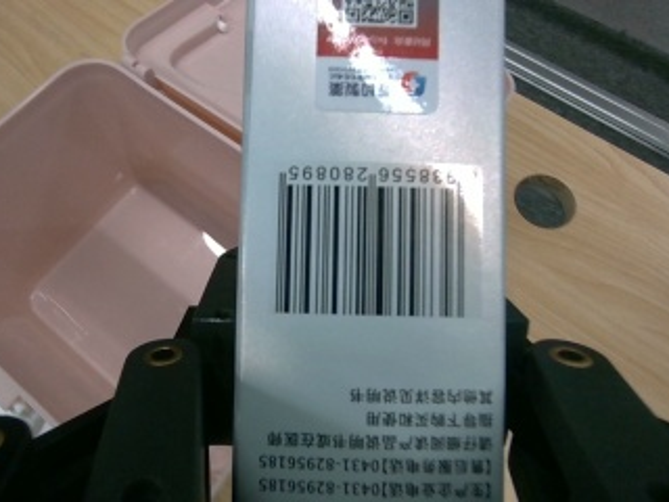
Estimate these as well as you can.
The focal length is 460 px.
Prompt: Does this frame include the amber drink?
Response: No.

